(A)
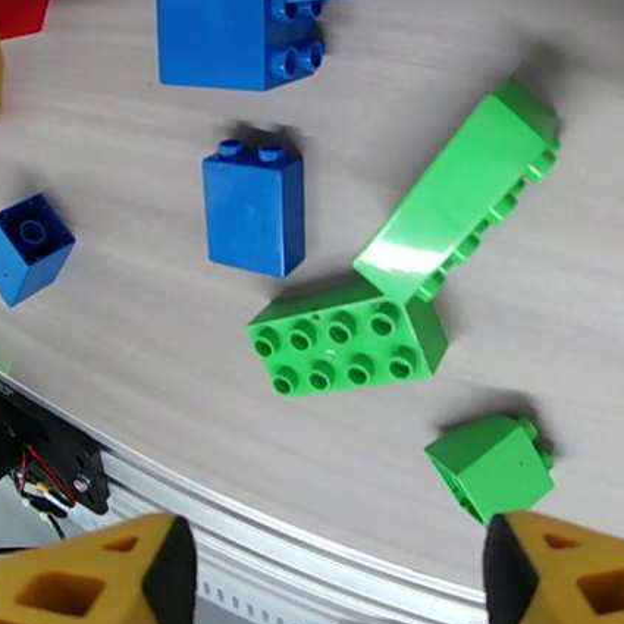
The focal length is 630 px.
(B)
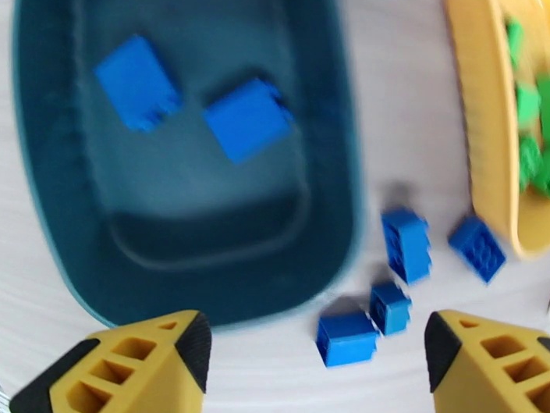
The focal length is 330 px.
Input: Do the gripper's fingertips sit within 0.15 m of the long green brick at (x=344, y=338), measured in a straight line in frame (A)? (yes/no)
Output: yes
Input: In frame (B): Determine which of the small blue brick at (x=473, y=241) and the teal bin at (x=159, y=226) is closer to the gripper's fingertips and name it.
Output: teal bin
